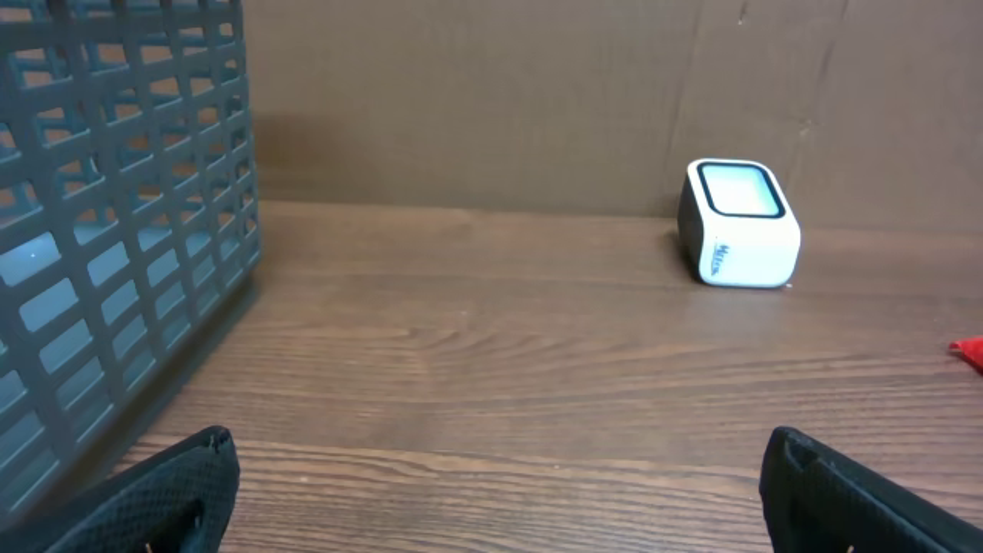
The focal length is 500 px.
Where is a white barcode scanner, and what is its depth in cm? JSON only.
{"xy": [739, 223], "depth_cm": 45.3}
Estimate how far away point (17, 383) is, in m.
0.204
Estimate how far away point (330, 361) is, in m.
0.366
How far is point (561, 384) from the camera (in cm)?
35.3
